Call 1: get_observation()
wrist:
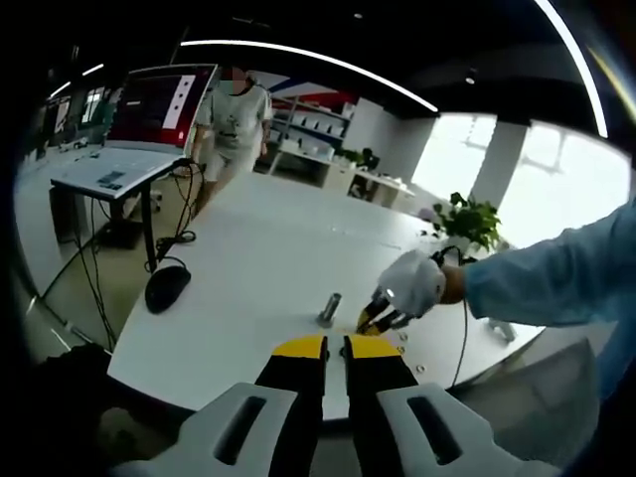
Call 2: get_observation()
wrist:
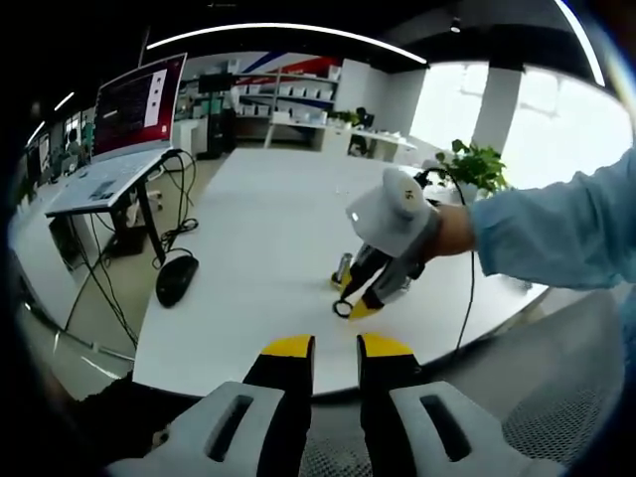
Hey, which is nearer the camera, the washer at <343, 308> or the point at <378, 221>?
the point at <378, 221>
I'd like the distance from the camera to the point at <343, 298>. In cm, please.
about 31.7 cm
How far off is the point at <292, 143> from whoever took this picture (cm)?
about 464.6 cm
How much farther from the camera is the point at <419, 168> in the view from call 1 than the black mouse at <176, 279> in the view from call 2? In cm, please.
420.0 cm
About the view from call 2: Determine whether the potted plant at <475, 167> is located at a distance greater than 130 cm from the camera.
no
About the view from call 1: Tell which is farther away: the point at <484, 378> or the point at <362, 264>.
the point at <362, 264>
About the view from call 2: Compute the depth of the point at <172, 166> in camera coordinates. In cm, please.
about 280.2 cm
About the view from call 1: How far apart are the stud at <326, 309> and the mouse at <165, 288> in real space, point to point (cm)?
about 28.8 cm
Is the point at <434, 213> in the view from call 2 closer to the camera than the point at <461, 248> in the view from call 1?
yes
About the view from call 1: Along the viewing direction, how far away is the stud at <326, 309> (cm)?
about 35.9 cm
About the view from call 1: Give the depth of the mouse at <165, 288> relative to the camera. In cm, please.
about 26.4 cm
